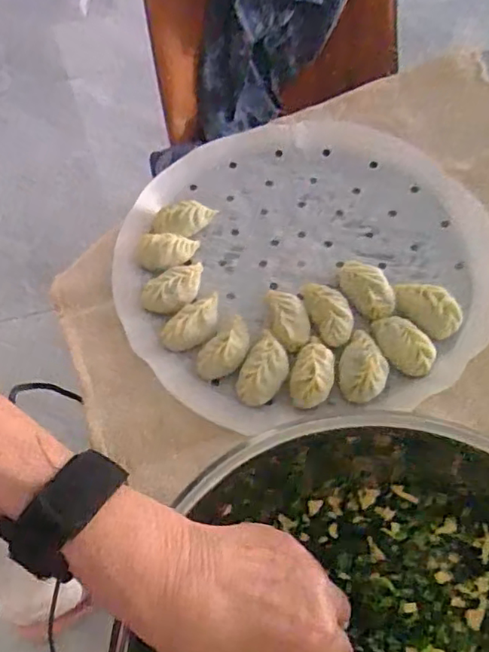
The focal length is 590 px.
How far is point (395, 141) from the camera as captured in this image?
0.535 meters

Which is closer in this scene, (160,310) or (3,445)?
(3,445)

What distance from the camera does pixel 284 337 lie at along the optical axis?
0.423 meters

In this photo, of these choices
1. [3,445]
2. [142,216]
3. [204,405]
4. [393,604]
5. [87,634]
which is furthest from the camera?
[87,634]

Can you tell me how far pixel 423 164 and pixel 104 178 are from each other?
129.9 cm

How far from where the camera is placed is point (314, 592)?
0.257m

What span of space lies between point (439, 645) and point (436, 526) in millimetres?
64

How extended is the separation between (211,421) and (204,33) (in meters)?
0.739

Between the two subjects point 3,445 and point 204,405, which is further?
point 204,405

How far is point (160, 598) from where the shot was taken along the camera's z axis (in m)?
0.230

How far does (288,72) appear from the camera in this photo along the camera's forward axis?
38.67 inches

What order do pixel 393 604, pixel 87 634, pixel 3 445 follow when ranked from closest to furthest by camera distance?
pixel 3 445 < pixel 393 604 < pixel 87 634

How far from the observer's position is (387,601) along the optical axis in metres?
0.327

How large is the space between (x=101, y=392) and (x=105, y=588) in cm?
20.3

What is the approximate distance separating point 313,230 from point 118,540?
32.7 cm

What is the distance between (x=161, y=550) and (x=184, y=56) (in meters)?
0.899

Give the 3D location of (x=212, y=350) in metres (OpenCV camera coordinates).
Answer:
(-0.024, 0.018, 0.418)

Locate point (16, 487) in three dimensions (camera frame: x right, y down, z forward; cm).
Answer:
(-9.1, 6.5, 22.6)

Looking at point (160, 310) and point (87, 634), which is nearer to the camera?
point (160, 310)

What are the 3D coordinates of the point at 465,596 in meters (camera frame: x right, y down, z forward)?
(0.121, 0.150, 0.322)

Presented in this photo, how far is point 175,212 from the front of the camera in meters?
0.479

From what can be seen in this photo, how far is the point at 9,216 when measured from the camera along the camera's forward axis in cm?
161.7

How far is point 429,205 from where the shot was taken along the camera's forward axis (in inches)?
19.82
